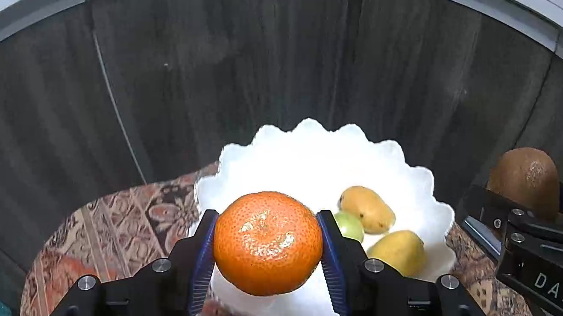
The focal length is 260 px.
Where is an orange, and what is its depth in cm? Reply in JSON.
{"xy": [266, 237], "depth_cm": 9.1}
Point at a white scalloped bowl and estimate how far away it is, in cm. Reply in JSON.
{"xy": [309, 162], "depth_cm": 35.0}
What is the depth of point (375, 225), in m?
0.275
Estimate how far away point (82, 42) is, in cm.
25.8
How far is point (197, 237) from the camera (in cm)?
9.1
